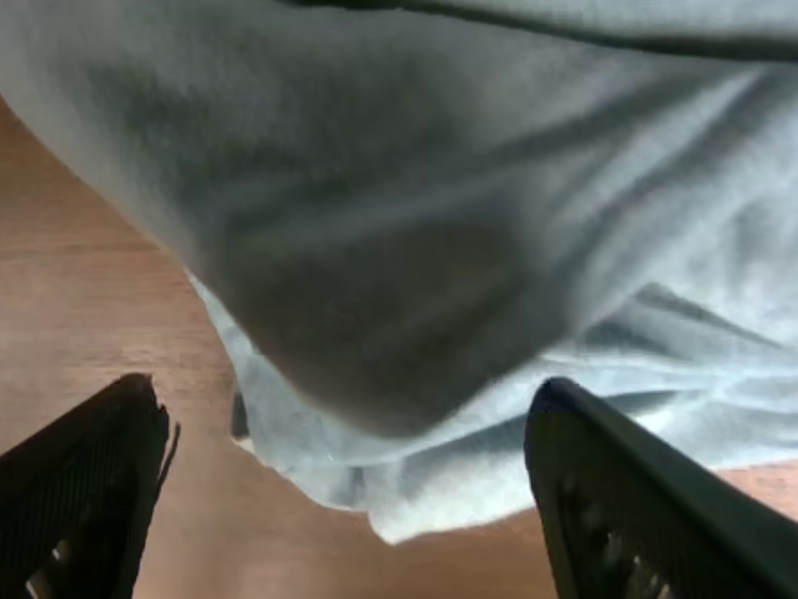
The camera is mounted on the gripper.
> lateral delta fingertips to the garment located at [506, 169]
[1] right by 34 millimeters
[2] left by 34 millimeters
1
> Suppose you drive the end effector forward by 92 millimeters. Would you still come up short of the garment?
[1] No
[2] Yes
1
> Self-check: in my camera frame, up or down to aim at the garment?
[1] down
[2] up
2
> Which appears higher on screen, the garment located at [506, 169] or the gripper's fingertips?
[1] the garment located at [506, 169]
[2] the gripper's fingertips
1
